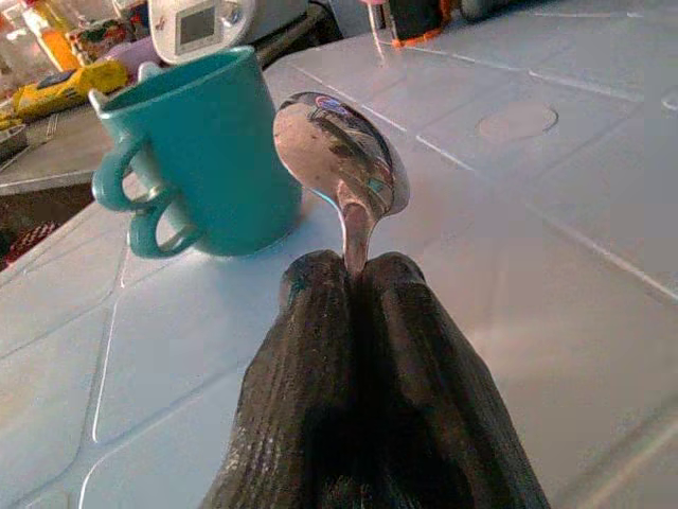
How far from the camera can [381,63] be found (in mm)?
471

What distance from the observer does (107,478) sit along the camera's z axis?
0.511ft

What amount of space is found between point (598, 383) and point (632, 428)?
1.5 cm

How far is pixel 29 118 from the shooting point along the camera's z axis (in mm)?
1001

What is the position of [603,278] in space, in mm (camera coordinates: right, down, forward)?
(98, 11, 155)

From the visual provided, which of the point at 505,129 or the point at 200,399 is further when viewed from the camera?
the point at 505,129

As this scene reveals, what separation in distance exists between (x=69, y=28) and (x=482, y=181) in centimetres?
130.7

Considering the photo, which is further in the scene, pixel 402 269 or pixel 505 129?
pixel 505 129

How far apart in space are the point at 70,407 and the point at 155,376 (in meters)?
0.042

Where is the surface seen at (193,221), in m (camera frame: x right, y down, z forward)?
(-0.068, -0.013, 0.208)

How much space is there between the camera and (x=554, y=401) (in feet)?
0.412

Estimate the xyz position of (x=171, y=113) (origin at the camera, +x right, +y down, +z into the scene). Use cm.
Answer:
(-6.7, -5.5, 17.6)

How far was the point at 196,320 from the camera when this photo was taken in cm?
21.1

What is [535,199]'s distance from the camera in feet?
0.661

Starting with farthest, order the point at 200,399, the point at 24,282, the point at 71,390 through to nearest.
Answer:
the point at 24,282
the point at 71,390
the point at 200,399

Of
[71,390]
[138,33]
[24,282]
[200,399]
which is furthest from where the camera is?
[138,33]

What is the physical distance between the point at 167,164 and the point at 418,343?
0.158 metres

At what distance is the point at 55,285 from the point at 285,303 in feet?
0.940

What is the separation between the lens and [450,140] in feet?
0.906

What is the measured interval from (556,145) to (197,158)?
187 mm

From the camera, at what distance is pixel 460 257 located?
0.611ft

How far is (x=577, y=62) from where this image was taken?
307 millimetres

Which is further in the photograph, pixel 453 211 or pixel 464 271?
pixel 453 211
